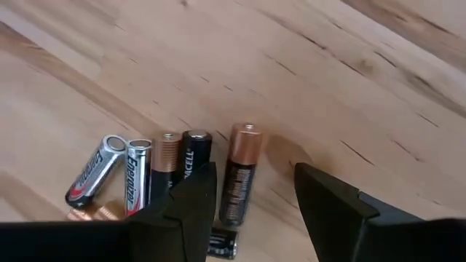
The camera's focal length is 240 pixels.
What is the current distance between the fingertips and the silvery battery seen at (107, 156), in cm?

8.0cm

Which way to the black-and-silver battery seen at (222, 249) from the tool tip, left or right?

Left

